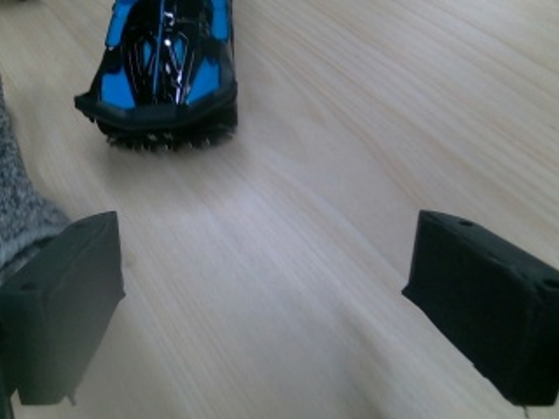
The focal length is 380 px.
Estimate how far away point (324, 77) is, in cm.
19.8
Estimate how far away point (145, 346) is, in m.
0.136
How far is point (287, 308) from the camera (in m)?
0.138
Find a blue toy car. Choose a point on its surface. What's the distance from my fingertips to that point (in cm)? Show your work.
Where the fingertips would meet: at (261, 231), depth ≈ 11.2 cm
Blue toy car: at (159, 102), depth ≈ 15.7 cm
Forward = object depth − fingertip depth = 15.7 − 11.2 = 4.5 cm
Right of the fingertips ≈ -3.9 cm
Down from the fingertips ≈ -5.1 cm
Distance = √(forward² + right² + down²) = √(4.5² + (-3.9)² + (-5.1)²) = 7.8 cm
